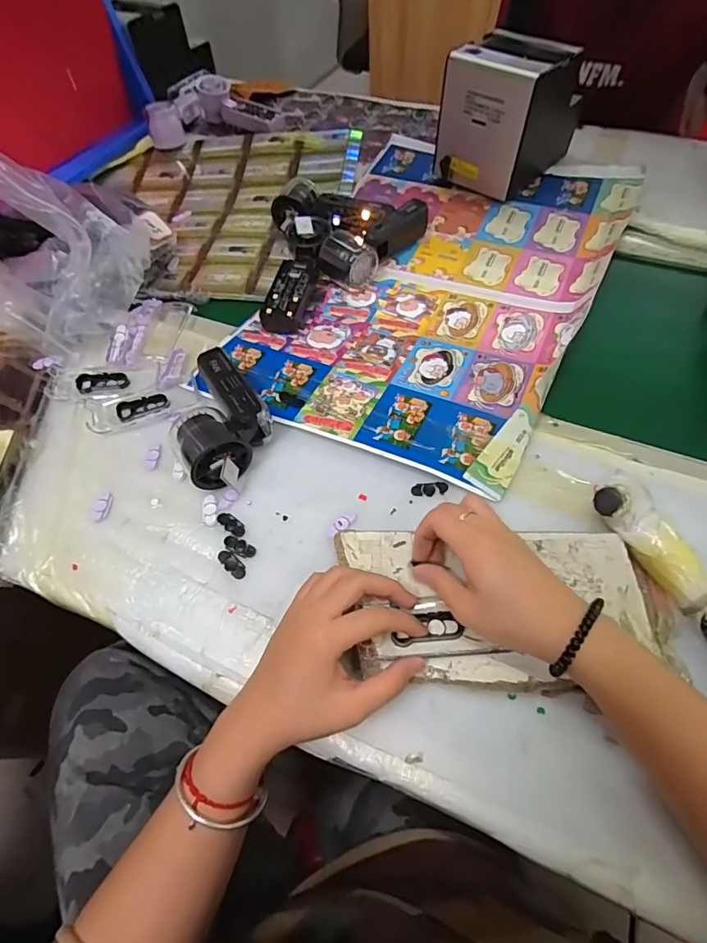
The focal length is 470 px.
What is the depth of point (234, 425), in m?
0.415
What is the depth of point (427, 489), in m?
0.414
